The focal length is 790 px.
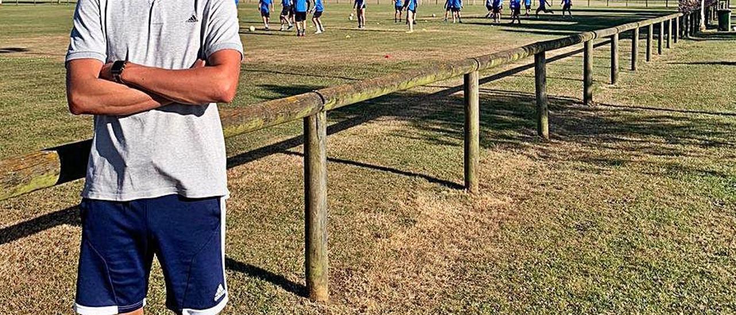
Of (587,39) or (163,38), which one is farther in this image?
(587,39)

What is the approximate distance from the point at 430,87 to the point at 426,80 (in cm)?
648

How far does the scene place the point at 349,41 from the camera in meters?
23.7

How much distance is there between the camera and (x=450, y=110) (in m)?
9.78

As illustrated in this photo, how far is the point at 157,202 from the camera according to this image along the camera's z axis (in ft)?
7.94

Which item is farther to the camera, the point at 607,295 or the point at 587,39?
the point at 587,39

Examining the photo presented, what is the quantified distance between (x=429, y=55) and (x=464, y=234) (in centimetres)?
1373

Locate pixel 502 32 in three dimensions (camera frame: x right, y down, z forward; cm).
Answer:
(498, -464, 2917)

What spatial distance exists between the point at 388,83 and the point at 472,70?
110 cm

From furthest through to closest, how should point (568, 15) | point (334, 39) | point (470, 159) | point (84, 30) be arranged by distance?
point (568, 15)
point (334, 39)
point (470, 159)
point (84, 30)

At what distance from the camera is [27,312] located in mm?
3902

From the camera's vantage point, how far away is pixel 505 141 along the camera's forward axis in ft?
25.8

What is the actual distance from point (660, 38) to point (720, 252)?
1493 centimetres

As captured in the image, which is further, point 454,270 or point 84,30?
point 454,270

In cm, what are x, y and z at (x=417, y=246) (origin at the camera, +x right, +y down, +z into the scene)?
(30, 55, 485)

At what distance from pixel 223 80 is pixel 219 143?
0.78ft

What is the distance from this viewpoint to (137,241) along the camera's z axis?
98.1 inches

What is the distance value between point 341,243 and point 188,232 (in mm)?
2454

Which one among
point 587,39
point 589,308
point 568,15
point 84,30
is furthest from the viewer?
point 568,15

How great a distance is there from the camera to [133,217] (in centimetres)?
242

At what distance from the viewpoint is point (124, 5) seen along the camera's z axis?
92.6 inches

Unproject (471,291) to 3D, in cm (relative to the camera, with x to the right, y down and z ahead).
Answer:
(54, 70, 412)

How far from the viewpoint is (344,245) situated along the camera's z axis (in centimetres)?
487
